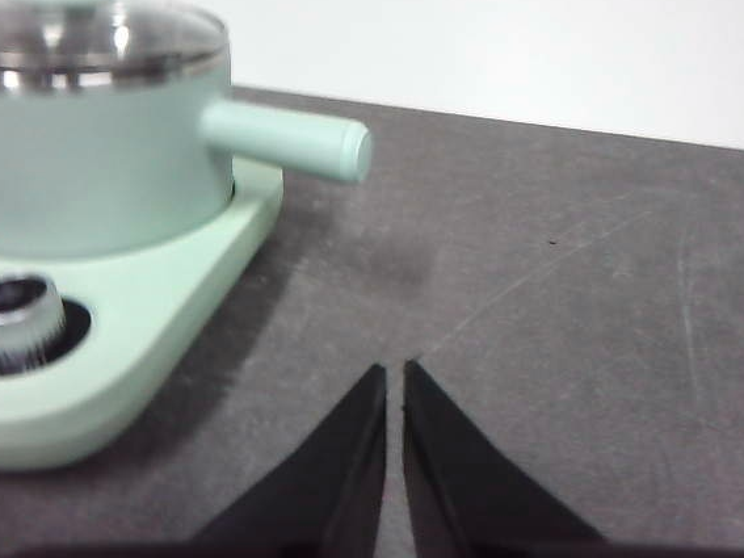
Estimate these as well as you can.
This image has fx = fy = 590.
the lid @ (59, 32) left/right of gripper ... Left.
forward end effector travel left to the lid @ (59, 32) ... 7.6 in.
